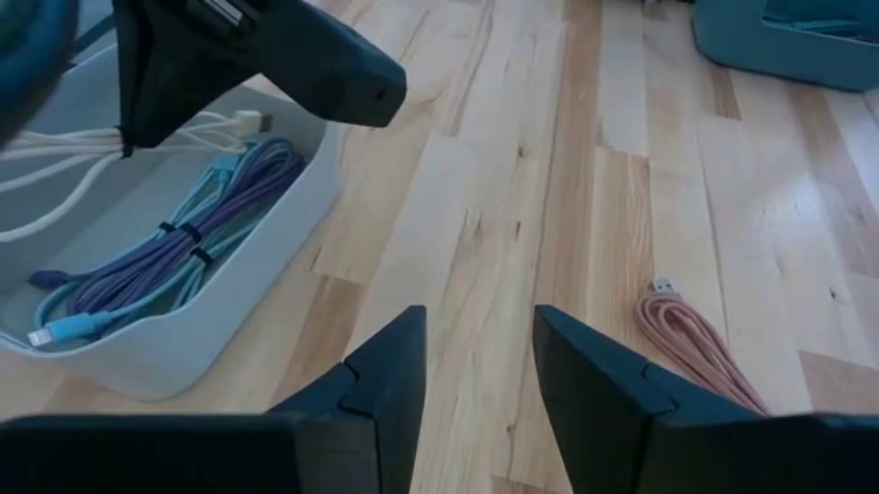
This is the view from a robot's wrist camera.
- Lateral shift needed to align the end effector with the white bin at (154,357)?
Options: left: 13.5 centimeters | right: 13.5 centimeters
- left: 13.5 centimeters
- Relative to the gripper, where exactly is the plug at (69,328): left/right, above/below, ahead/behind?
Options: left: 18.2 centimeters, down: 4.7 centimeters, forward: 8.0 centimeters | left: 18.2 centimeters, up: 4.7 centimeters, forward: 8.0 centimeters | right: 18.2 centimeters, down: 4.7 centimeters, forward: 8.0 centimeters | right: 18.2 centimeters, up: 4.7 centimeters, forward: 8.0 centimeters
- left: 18.2 centimeters, down: 4.7 centimeters, forward: 8.0 centimeters
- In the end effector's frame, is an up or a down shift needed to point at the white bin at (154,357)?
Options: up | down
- down
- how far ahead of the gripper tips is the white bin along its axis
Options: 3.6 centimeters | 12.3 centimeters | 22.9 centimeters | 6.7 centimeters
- 6.7 centimeters
